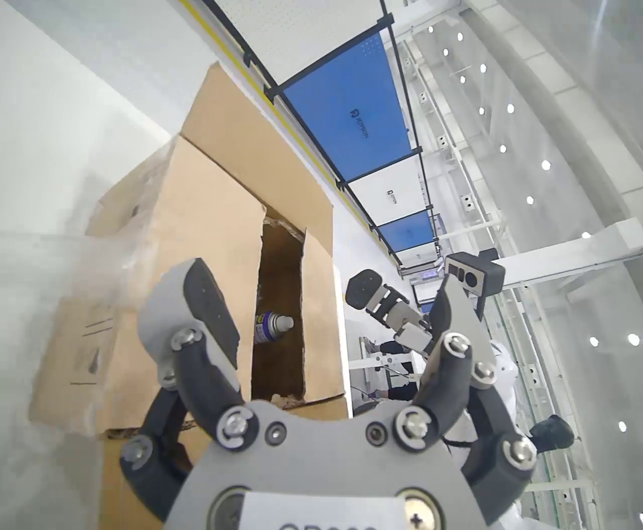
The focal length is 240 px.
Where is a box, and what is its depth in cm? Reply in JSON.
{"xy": [201, 236], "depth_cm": 20.7}
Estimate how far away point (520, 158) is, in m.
5.307
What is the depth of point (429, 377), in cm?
7.8
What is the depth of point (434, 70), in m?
6.215
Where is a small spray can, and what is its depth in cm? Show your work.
Pixel: (272, 326)
Endpoints: (274, 313), (274, 341)
Apparent size = 341 - 313 = 28 px
Physical size ≈ 3.7 cm
Depth = focal length × physical size / apparent size = 240 × 3.7 / 28 = 31.7 cm
